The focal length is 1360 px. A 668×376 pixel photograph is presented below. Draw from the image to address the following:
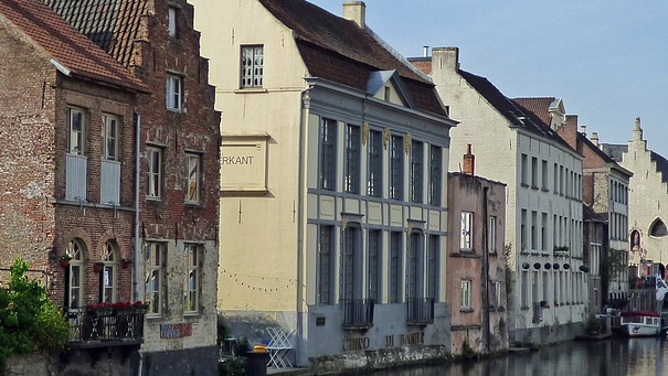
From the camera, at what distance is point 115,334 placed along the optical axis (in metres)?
32.8

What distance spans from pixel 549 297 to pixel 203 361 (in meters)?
37.3

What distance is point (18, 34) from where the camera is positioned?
105 ft

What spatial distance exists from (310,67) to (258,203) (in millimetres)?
4774

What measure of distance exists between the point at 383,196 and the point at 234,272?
8.39 metres

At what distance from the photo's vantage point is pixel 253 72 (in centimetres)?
4554

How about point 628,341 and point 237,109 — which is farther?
point 628,341

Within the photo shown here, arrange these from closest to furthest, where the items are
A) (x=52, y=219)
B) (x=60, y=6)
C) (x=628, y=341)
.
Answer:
(x=52, y=219) < (x=60, y=6) < (x=628, y=341)

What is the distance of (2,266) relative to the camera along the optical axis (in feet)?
106

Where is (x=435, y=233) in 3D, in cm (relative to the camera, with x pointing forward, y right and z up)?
(5553, 416, -185)

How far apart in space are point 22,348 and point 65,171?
501 cm

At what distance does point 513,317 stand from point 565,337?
10.6 meters

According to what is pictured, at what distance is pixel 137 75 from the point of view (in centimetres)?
3584

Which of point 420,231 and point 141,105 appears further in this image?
point 420,231

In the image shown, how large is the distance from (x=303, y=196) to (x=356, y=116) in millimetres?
5048

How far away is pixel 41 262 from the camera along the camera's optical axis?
31.9 meters

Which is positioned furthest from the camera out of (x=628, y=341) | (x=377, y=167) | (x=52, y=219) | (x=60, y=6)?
(x=628, y=341)

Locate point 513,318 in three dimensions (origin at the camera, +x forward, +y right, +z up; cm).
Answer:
(6542, 872, -632)

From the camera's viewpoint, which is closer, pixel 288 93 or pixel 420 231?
pixel 288 93

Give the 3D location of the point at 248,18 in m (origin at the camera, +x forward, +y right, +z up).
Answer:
(45.67, -2.80, 5.63)

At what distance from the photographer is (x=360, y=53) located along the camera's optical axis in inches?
2055

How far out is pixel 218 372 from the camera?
128 feet

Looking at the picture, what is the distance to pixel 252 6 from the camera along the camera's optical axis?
45.7 m
